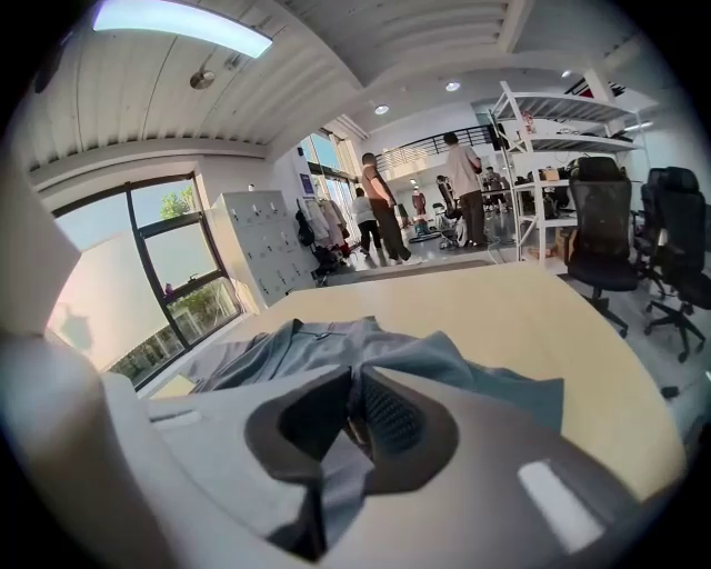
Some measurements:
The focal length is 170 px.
Given point (482, 332) and point (452, 239), return the one closer to the camera.

point (482, 332)

Please tell me the depth of point (389, 221) as seen from the camera. Measure in cm. Roughly is fine.

204

What's the depth to point (361, 280) (cm)? Roughly is fine.

255

Is point (501, 255) further back in the scene than point (433, 293)? Return a boolean.

True

